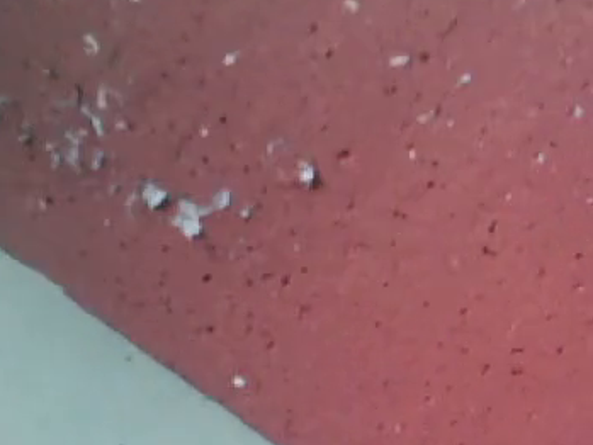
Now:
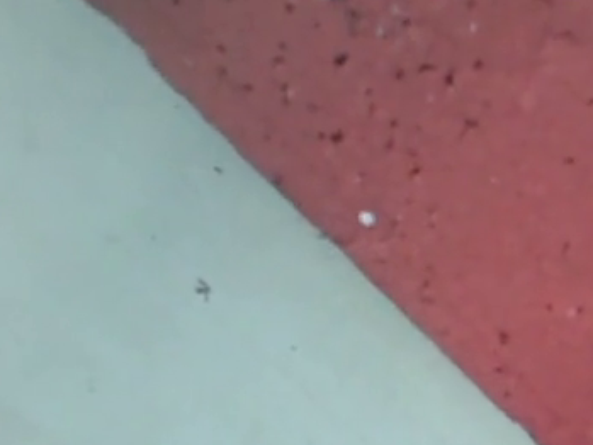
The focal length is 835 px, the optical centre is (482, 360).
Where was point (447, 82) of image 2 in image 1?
[284, 283]
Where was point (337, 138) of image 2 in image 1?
[210, 329]
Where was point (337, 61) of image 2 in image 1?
[204, 279]
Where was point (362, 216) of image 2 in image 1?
[235, 381]
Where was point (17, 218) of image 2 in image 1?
out of view
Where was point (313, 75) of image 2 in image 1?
[188, 291]
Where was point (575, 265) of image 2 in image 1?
[393, 395]
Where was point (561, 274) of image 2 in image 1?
[385, 403]
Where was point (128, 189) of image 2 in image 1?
[50, 382]
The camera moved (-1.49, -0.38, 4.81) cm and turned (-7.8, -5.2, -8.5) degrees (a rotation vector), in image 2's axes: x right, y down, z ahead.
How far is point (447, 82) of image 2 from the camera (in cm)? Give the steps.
Match in image 1: (284, 283)
Lens distortion: small
With the camera's turn undone = (284, 283) rotated by (7.8, 5.2, 8.5) degrees = (381, 145)
Parallax in x = 381 - 447 = -66 px
Pixels from centre = 381 - 482 = -101 px
Depth = (focal length × move right - pixels from centre × move ahead) / parallax = (835 × (-1.49) - (-101) × 4.81) / (-66) = (-1244.15 - (-485.81)) / (-66) = -758.34 / (-66) = 11.5 cm
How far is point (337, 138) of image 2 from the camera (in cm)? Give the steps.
Match in image 1: (210, 329)
Lens distortion: small
With the camera's turn undone = (210, 329) rotated by (7.8, 5.2, 8.5) degrees = (303, 182)
Parallax in y = 182 - 138 = 44 px
Pixels from centre = 182 - 360 = -178 px
Depth = (focal length × move down - pixels from centre × move ahead) / parallax = (835 × (-0.38) - (-178) × 4.81) / 44 = (-317.3 - (-856.18)) / 44 = 538.88 / 44 = 12.2 cm
